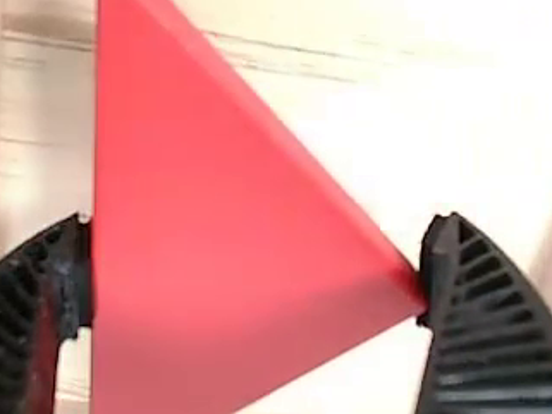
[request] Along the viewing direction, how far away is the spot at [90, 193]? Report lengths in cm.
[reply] Its depth is about 13.1 cm.
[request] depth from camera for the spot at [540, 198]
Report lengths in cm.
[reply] 14.1 cm from the camera.
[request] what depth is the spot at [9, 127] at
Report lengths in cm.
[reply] It's roughly 12.3 cm from the lens.
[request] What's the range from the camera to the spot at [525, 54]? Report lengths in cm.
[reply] About 12.6 cm from the camera.
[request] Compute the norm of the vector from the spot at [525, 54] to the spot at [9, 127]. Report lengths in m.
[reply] They're about 0.084 m apart.
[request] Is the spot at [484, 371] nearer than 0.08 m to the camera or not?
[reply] nope
